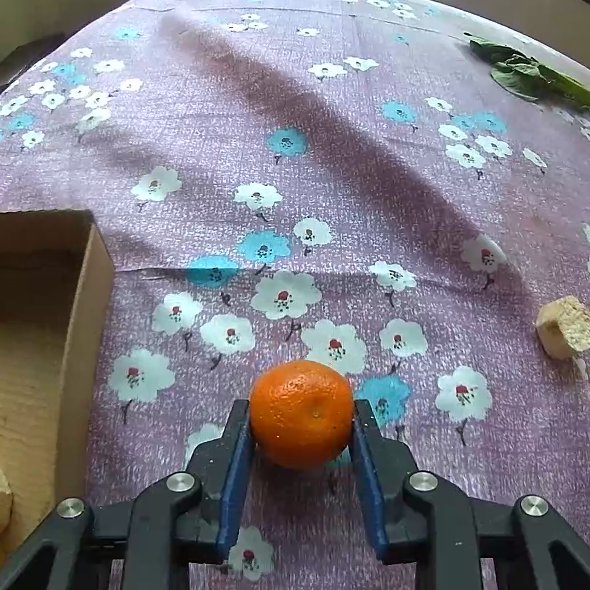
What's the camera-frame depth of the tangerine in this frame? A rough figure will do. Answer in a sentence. The tangerine is at a depth of 10 centimetres.
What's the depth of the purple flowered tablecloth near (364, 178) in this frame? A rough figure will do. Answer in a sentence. The purple flowered tablecloth is at a depth of 18 centimetres.
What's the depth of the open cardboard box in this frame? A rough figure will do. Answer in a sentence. The open cardboard box is at a depth of 13 centimetres.
